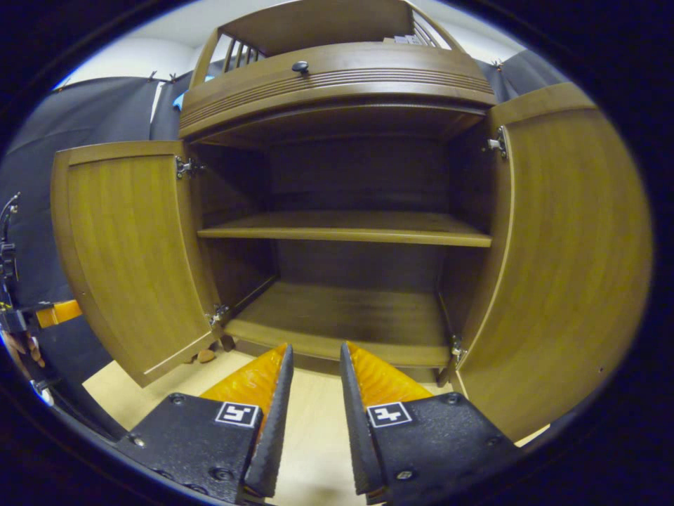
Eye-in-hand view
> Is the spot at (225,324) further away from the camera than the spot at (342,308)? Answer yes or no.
no
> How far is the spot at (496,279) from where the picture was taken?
About 24.9 cm from the camera.
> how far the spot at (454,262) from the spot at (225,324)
That's roughly 57.9 cm.
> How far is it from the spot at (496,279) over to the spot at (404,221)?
Just about 19.3 cm.
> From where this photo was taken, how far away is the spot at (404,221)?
I'd estimate 38.0 cm.
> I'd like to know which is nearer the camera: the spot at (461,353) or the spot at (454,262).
The spot at (461,353) is the nearer one.
